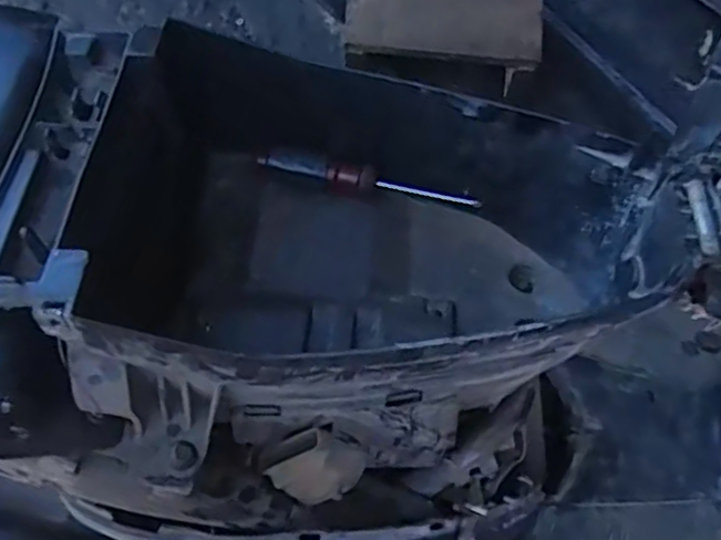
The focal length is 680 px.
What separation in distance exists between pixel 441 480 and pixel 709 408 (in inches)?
16.46

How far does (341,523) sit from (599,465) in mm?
374

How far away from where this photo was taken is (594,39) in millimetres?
1184

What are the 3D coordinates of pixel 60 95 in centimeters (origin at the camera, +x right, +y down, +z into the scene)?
(-19.5, -11.4, 44.0)

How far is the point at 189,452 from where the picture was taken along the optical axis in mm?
409

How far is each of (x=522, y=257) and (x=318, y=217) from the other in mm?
175

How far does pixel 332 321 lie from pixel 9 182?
22.6 centimetres

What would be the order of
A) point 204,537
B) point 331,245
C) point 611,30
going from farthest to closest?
point 611,30 → point 331,245 → point 204,537

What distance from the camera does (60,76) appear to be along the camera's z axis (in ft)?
1.465

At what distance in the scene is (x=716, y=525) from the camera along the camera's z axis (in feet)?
2.344

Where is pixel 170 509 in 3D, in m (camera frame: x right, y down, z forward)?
(-0.118, 0.149, 0.420)

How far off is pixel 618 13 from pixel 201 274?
96.5 centimetres

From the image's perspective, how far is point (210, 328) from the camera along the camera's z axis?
0.498m

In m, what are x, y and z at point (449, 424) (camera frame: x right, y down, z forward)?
(0.061, 0.106, 0.466)

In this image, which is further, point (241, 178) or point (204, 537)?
point (241, 178)

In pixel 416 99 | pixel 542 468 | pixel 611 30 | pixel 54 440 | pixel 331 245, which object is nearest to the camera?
pixel 54 440

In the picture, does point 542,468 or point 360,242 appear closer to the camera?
point 360,242

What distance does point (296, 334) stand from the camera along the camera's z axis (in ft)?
1.598

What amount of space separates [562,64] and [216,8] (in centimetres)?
61.6

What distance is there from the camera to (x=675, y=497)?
731 millimetres

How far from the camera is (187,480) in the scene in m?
0.409

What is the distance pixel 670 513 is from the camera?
71.5 cm

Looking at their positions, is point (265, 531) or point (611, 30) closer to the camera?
point (265, 531)
